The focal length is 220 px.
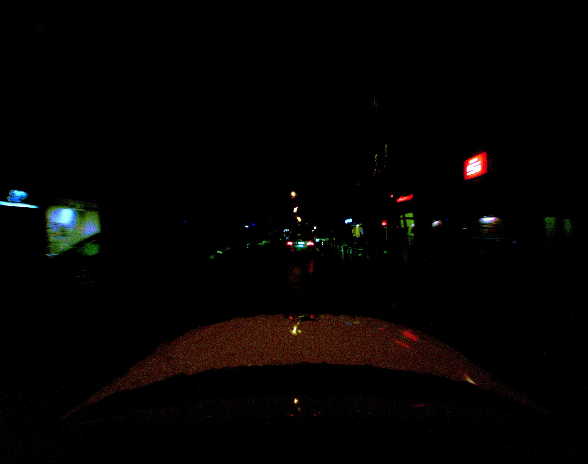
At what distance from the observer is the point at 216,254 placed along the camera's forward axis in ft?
46.4

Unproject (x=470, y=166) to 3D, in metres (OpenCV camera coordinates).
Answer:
(7.05, -2.60, 9.01)

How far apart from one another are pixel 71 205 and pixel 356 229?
127ft

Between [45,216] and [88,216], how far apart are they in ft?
7.81

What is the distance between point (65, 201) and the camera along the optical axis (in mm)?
8453

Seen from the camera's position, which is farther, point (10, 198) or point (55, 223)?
point (55, 223)

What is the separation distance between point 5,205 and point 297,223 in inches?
521

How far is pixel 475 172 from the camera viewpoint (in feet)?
28.8

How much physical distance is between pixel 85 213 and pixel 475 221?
19214 millimetres

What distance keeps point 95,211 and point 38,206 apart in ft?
8.15

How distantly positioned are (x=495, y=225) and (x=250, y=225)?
34.3 metres

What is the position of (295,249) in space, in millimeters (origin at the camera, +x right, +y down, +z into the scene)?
(-237, 1407, 16440)

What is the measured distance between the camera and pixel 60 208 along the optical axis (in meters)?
8.94

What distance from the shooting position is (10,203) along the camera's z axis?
6889 mm

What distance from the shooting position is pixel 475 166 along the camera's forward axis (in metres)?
8.76

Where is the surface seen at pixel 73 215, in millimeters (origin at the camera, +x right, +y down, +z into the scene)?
(-9802, -652, 9600)

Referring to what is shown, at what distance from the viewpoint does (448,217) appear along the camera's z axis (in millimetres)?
10603

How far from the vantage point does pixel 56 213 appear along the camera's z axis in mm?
8931

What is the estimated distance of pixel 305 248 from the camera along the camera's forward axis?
16401 mm
